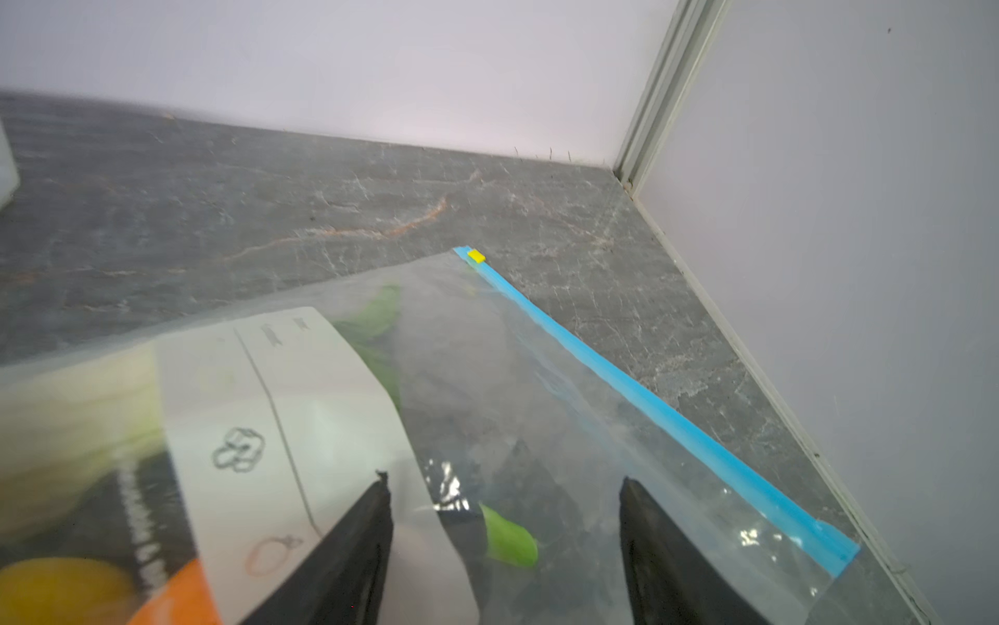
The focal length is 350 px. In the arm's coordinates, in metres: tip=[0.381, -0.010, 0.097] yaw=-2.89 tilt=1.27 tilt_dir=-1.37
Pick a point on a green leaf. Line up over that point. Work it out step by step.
Green leaf: pixel (507, 541)
Spot straight below the gripper: (471, 571)
Error right in the picture ≈ 0.015 m
Error up in the picture ≈ 0.011 m
Picture right, in the arm's axes = (cos(yaw), sin(yaw)) = (cos(-2.89), sin(-2.89)) = (-0.969, -0.249)
Picture up, in the arm's axes = (-sin(yaw), cos(yaw)) = (0.249, -0.969)
Move = error right * picture right + error up * picture up = 0.015 * (-0.969, -0.249) + 0.011 * (0.249, -0.969) = (-0.012, -0.014) m
Target = tip + move = (0.381, -0.010) + (-0.012, -0.014) = (0.369, -0.024) m
Distance to move = sqrt((-0.012)^2 + (-0.014)^2) = 0.018 m
Already lined up (within 0.02 m)? 0.018 < 0.02, so yes
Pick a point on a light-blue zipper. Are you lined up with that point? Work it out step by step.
Light-blue zipper: pixel (638, 400)
Spot straight below the gripper: (471, 571)
Error right in the picture ≈ 0.103 m
Error up in the picture ≈ 0.086 m
Picture right, in the arm's axes = (cos(yaw), sin(yaw)) = (cos(-2.89), sin(-2.89)) = (-0.969, -0.249)
Picture up, in the arm's axes = (-sin(yaw), cos(yaw)) = (0.249, -0.969)
Move = error right * picture right + error up * picture up = 0.103 * (-0.969, -0.249) + 0.086 * (0.249, -0.969) = (-0.078, -0.109) m
Target = tip + move = (0.381, -0.010) + (-0.078, -0.109) = (0.303, -0.119) m
Distance to move = sqrt((-0.078)^2 + (-0.109)^2) = 0.134 m
Lined up (within 0.02 m)? 0.134 >= 0.02, so no
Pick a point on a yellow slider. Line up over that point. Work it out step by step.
Yellow slider: pixel (476, 255)
Spot straight below the gripper: (471, 571)
Error right in the picture ≈ -0.007 m
Error up in the picture ≈ 0.196 m
Picture right, in the arm's axes = (cos(yaw), sin(yaw)) = (cos(-2.89), sin(-2.89)) = (-0.969, -0.249)
Picture up, in the arm's axes = (-sin(yaw), cos(yaw)) = (0.249, -0.969)
Move = error right * picture right + error up * picture up = -0.007 * (-0.969, -0.249) + 0.196 * (0.249, -0.969) = (0.056, -0.188) m
Target = tip + move = (0.381, -0.010) + (0.056, -0.188) = (0.437, -0.198) m
Distance to move = sqrt(0.056^2 + (-0.188)^2) = 0.196 m
Already lined up (within 0.02 m)? 0.196 >= 0.02, so no
